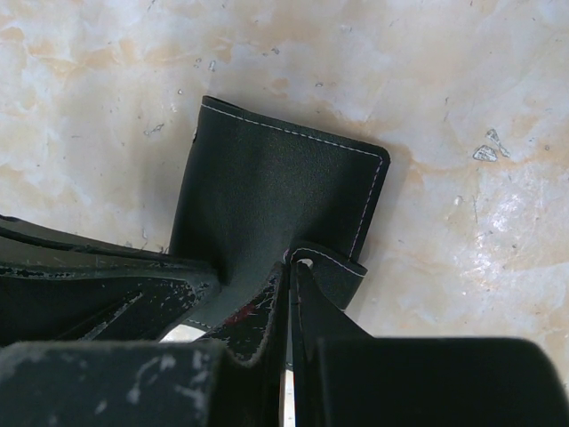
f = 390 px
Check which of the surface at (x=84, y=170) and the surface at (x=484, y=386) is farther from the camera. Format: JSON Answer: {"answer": "surface at (x=84, y=170)"}
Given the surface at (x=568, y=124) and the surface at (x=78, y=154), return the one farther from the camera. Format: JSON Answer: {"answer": "surface at (x=78, y=154)"}
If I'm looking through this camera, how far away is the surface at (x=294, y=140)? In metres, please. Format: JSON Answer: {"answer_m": 0.152}
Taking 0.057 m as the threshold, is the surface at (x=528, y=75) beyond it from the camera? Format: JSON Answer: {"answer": true}
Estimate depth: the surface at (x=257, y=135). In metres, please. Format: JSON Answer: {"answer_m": 0.156}
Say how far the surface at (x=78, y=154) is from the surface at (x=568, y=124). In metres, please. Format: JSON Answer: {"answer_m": 0.212}
